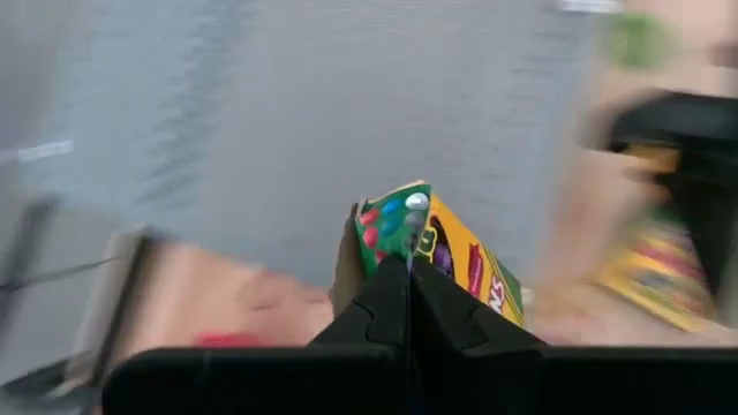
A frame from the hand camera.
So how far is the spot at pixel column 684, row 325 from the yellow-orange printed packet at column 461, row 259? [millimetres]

Around 311 millimetres, point to point.

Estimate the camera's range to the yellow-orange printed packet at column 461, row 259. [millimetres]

I'd estimate 122 millimetres.

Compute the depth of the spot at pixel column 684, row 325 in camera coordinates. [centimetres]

Depth: 31 centimetres.

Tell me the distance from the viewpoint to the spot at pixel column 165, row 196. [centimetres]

I'd estimate 41 centimetres.

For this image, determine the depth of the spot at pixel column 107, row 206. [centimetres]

Its depth is about 42 centimetres.

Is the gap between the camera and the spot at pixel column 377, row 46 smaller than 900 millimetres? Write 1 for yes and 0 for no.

1

